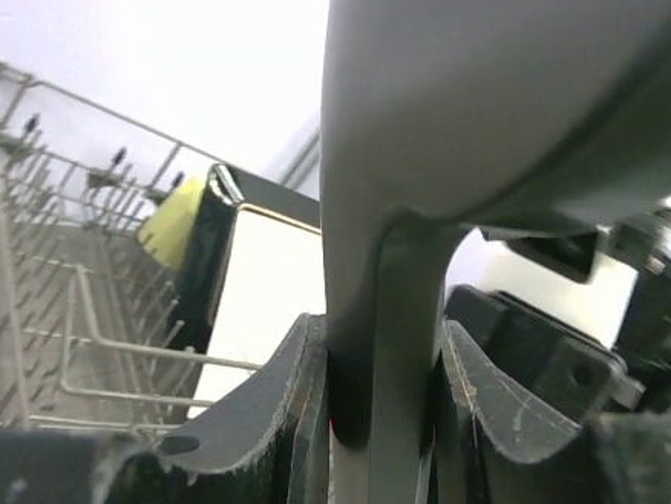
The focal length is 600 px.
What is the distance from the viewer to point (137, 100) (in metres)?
0.756

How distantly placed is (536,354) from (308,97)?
77.8 centimetres

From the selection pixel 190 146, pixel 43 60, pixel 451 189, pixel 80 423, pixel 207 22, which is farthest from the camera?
pixel 190 146

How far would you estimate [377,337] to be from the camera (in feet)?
0.358

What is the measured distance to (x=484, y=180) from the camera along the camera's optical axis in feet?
0.268

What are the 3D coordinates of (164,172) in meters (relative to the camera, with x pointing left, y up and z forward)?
(0.221, 0.104, 0.814)

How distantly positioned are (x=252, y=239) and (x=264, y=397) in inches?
20.98

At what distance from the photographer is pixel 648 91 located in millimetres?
62

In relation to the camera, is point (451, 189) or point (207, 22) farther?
point (207, 22)

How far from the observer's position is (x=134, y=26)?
0.694 metres

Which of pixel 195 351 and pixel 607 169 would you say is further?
pixel 195 351

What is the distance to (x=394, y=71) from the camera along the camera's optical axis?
90mm

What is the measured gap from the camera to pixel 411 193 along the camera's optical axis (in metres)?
0.093

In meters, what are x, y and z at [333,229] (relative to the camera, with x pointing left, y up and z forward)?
(0.000, 0.004, 0.109)

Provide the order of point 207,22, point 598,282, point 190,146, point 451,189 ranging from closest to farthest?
point 451,189 → point 598,282 → point 207,22 → point 190,146

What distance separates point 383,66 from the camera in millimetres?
91

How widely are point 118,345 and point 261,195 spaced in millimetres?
218

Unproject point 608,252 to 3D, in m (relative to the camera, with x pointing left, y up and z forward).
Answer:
(-0.104, 0.000, 0.220)

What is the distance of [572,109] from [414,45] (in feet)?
0.089

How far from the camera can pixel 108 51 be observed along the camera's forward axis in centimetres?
69.7

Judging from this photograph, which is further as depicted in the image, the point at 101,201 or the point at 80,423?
the point at 101,201

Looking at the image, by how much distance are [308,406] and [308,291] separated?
570 millimetres

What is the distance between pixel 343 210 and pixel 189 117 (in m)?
0.756
